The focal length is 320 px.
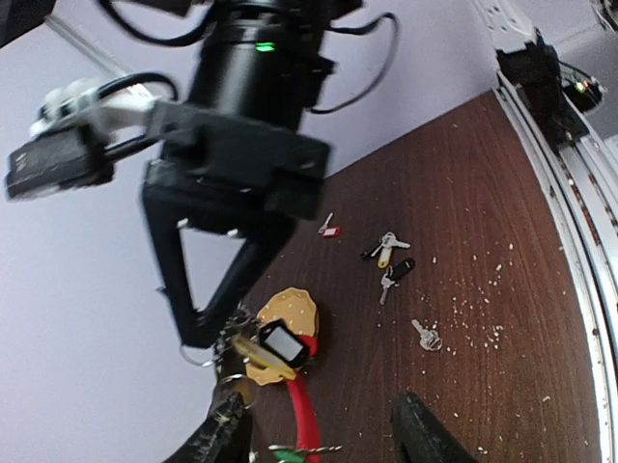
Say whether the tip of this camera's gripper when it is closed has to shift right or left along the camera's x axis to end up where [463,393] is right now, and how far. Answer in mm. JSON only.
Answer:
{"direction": "right", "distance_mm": 162}

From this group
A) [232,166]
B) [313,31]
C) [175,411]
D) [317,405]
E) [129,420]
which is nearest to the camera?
[232,166]

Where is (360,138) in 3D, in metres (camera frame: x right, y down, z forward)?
(0.108, -0.262, 0.796)

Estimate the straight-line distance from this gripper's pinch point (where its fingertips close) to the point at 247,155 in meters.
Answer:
0.083

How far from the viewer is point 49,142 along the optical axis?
9.9cm

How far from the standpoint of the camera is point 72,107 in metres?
0.096

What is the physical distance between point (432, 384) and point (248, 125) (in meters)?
0.362

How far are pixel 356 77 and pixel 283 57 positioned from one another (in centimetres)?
62.5

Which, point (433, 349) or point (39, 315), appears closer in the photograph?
point (433, 349)

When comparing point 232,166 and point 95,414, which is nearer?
point 232,166

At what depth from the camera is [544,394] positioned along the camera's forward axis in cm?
24.7

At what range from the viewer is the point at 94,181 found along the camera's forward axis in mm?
117

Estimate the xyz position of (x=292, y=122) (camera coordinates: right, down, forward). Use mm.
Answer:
(-11, -49, 129)

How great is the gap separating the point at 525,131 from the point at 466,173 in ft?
0.426

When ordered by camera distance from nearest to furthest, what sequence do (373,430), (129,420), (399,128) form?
(373,430), (129,420), (399,128)

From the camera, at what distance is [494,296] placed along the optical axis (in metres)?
0.353

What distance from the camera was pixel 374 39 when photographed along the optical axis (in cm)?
57.9

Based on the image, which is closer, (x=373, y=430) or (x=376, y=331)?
(x=373, y=430)

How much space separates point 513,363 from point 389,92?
60.7 centimetres

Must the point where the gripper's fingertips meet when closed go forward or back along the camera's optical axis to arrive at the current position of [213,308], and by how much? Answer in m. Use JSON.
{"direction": "forward", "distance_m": 0.049}

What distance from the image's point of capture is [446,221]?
47.8 centimetres

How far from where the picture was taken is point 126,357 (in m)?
0.554

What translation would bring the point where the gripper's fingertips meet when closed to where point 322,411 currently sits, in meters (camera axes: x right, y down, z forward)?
(0.005, 0.200, 0.343)

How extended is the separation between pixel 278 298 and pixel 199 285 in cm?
22.4

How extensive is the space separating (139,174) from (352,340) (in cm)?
63.0

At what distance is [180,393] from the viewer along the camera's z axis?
607 mm

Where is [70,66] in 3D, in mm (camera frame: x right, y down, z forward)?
(-658, -467, 604)
